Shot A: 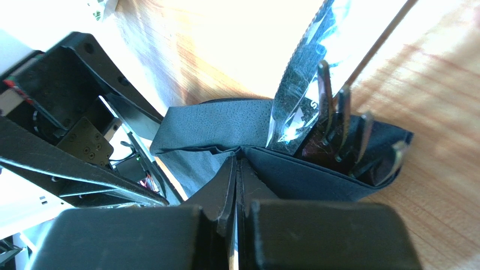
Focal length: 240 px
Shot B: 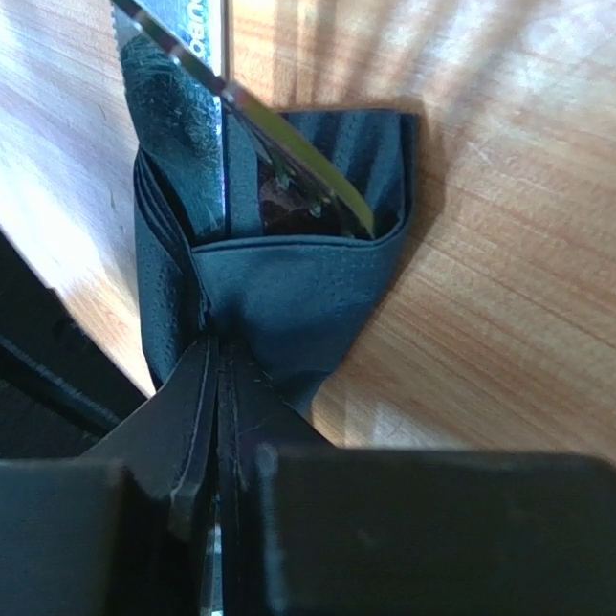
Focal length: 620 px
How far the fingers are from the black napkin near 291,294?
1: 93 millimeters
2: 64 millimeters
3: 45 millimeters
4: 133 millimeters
3
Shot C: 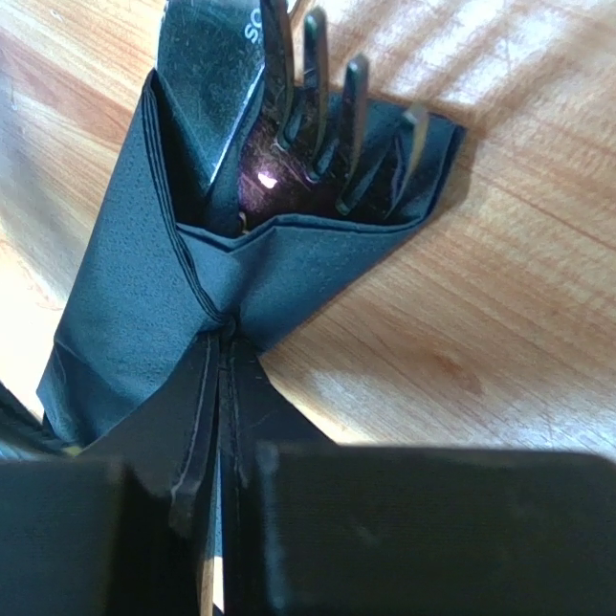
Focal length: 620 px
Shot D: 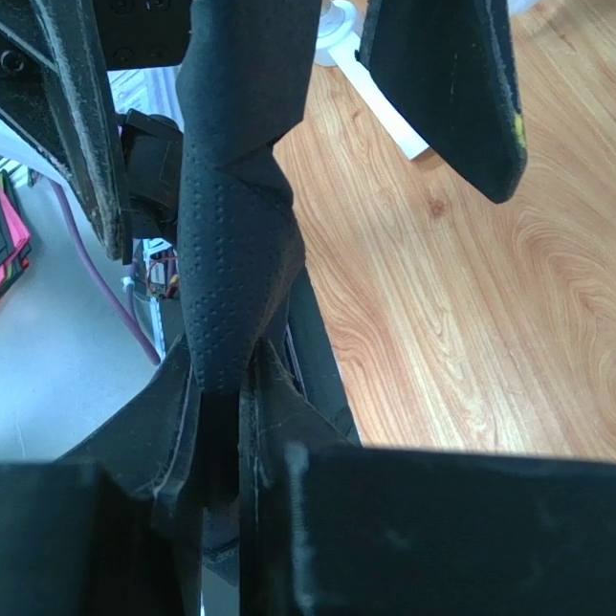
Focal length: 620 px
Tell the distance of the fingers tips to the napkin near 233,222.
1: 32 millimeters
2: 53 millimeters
2
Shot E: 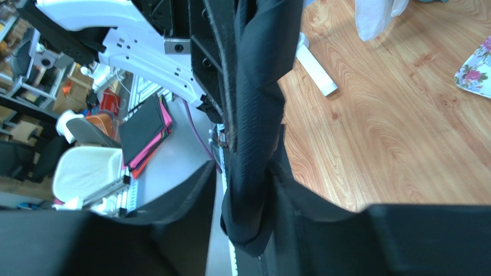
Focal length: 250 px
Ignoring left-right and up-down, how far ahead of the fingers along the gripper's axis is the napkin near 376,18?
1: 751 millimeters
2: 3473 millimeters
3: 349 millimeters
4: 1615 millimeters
3
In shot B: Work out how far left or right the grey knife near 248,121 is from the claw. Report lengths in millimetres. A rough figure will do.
right 5 millimeters
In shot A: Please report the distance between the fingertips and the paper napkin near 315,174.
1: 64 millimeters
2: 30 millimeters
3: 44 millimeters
1
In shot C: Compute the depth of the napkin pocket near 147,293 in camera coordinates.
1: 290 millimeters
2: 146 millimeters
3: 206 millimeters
2
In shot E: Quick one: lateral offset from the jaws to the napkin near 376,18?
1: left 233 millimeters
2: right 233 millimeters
2
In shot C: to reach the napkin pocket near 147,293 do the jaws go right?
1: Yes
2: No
2
